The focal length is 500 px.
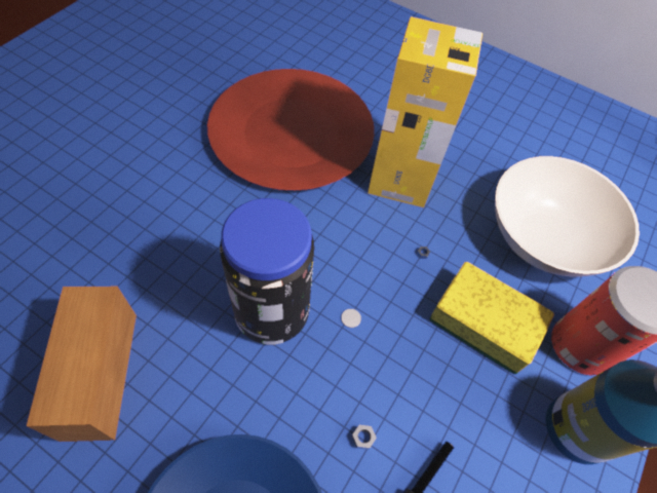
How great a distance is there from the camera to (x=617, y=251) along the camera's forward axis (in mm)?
559

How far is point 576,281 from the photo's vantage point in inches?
22.71

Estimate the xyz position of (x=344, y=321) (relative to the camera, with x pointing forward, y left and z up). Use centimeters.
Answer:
(52.9, -1.7, -8.0)

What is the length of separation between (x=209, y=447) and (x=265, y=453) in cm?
4.9

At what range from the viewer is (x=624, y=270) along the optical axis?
1.457 feet

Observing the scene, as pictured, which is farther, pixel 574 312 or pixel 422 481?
pixel 574 312

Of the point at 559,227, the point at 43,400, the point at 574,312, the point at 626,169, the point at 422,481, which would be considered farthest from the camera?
the point at 626,169

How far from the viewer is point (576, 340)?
488 millimetres

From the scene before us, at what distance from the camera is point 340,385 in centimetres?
49.6

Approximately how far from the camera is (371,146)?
2.106 feet

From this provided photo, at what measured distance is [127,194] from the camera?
598 millimetres

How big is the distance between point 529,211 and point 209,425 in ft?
1.46

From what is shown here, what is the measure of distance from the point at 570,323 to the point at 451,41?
29.8cm

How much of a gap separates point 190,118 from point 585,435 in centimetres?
57.9

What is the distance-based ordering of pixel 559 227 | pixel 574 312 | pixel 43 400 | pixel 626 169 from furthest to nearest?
1. pixel 626 169
2. pixel 559 227
3. pixel 574 312
4. pixel 43 400

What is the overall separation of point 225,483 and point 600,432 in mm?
321

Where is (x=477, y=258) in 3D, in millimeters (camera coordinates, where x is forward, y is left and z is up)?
(585, -175, -14)

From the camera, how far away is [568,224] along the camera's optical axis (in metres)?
0.61

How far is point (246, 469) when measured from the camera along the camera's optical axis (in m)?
0.44

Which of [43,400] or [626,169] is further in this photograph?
[626,169]

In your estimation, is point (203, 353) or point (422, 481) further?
point (203, 353)

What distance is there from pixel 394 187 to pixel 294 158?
137 mm

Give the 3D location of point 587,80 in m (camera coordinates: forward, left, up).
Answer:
(0.750, -0.390, 0.249)
